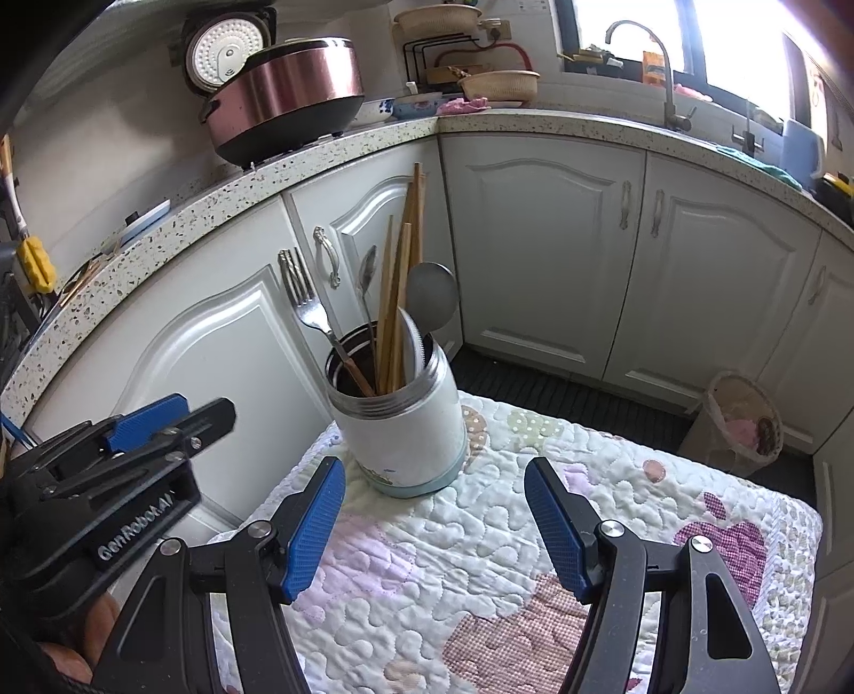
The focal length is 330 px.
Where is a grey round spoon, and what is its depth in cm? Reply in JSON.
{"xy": [433, 291], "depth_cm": 20.4}
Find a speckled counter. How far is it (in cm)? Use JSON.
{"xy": [214, 198], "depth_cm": 26.5}
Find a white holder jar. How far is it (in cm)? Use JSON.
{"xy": [406, 433], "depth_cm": 21.8}
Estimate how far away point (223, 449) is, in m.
0.396
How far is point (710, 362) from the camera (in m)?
0.626
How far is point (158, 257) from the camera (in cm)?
23.4
